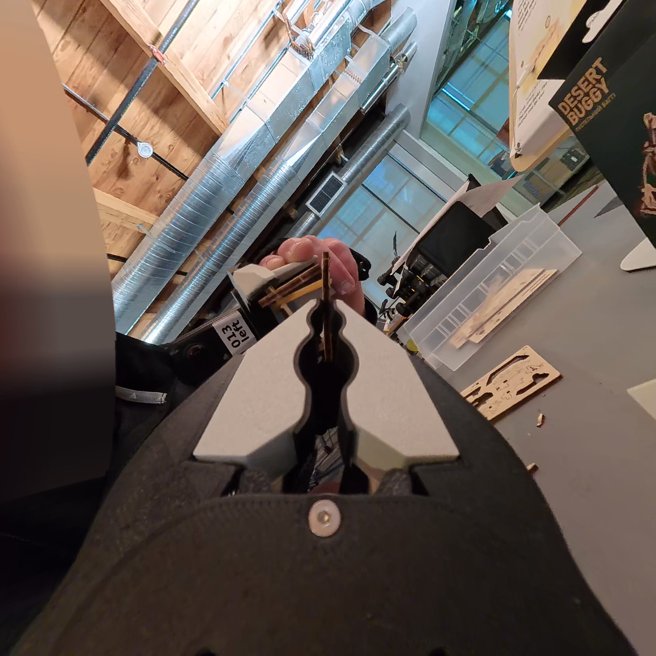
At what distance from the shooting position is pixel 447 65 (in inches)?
160.62

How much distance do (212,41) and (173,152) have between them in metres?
0.986

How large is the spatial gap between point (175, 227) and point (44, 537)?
3.048 meters

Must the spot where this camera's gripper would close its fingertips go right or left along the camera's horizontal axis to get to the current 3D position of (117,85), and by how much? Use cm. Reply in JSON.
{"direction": "left", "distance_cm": 160.0}

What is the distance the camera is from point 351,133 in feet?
15.182

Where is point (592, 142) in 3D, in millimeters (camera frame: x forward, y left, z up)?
(208, -200, 140)

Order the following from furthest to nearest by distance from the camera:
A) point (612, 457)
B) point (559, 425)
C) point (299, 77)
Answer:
point (299, 77)
point (559, 425)
point (612, 457)

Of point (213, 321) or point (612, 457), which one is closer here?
point (612, 457)

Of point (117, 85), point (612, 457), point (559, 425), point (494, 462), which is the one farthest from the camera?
point (117, 85)

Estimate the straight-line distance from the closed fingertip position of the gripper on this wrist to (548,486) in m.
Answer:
0.196

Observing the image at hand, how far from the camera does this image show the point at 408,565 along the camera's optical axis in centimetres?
4.4

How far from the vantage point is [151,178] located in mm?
2833

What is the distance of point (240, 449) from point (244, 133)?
3.200 metres

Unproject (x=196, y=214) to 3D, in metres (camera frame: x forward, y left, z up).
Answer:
(2.751, 1.310, 1.139)

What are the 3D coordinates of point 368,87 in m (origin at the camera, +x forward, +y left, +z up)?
(3.240, -0.477, 2.830)

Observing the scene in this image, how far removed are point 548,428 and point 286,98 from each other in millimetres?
3237

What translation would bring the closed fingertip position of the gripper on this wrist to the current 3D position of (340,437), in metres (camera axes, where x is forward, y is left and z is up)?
(-0.073, -0.003, -0.047)

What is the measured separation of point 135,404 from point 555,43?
56.3 centimetres

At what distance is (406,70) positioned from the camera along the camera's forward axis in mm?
3739

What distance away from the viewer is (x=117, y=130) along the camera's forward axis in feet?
7.390

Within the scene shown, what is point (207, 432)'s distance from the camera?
0.068 meters

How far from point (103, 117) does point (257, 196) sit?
1.471 meters

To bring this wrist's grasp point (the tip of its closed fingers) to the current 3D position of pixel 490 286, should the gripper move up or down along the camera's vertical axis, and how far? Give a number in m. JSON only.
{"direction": "up", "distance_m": 0.053}

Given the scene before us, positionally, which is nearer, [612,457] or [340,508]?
[340,508]

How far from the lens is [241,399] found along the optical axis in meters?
0.077

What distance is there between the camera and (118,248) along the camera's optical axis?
3055mm

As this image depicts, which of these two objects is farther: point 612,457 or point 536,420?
point 536,420
